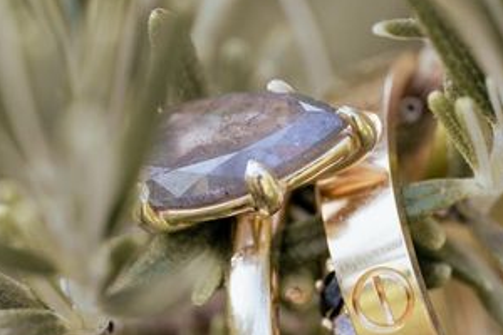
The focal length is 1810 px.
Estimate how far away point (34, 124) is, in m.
0.08
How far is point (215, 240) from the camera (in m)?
0.09
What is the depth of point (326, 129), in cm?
9.0
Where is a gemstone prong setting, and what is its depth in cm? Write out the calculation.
Location: (240, 141)
Endpoints: (140, 190), (374, 116)
Span in pixels = sqrt((374 - 140)^2 + (190 - 116)^2) = 245 px
Physical span ≈ 1.2 cm
Depth = focal length * physical span / span in pixels = 1810 * 1.2 / 245 = 8.9 cm
